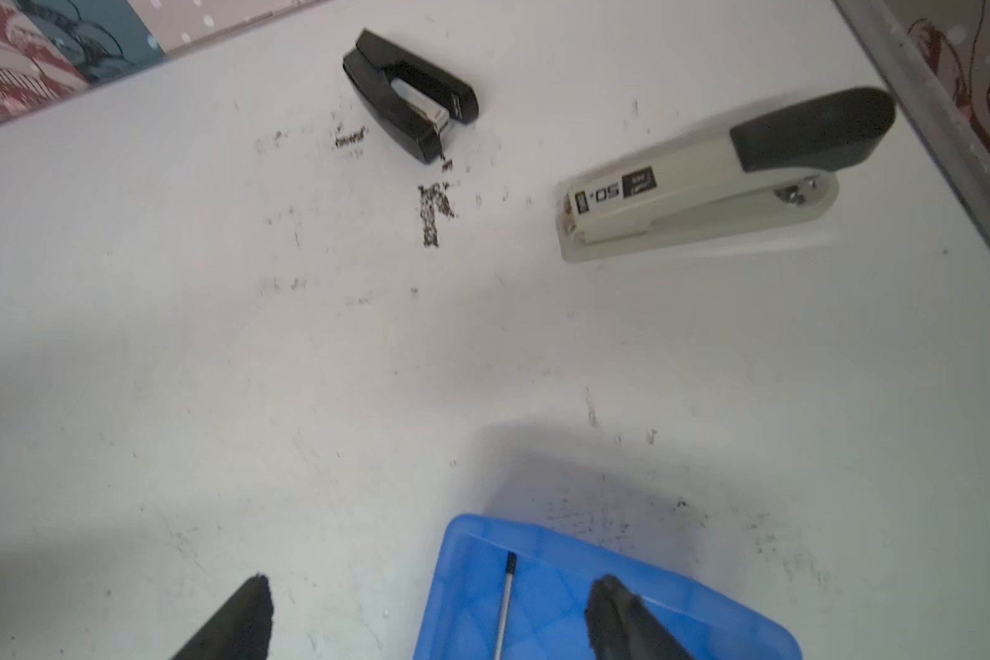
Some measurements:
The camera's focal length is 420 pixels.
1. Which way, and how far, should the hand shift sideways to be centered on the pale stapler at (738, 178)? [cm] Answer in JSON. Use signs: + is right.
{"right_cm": 15.5}
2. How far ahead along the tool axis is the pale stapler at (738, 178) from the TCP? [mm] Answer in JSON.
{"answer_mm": 162}
